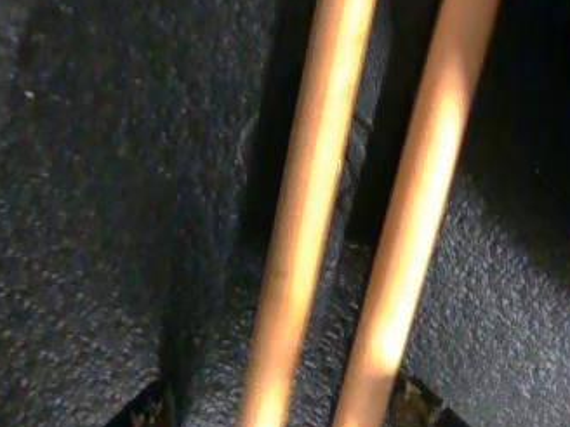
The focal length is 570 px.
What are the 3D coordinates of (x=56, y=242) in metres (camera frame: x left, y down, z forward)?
(0.038, 0.005, 0.094)

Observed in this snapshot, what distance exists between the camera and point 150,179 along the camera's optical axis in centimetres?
9.2

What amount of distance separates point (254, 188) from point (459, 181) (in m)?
0.033

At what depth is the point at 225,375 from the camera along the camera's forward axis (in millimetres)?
99

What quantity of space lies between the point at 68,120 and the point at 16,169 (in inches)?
0.47

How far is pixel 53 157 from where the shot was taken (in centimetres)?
9.1

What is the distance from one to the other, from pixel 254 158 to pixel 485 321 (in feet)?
0.157

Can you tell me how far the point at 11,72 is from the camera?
8.7 centimetres

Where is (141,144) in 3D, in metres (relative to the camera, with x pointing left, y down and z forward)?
(0.023, -0.011, 0.090)

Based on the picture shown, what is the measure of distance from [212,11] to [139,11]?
0.036ft

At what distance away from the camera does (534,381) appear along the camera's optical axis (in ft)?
0.322

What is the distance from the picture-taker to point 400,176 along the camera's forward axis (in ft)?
0.272

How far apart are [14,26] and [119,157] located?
2.5 cm

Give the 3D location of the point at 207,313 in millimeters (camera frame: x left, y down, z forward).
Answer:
(13, 17, 97)

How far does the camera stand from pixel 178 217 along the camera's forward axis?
0.093 metres

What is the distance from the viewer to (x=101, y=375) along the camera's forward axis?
3.93 inches

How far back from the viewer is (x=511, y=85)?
0.084m

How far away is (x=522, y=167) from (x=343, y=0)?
0.038 metres
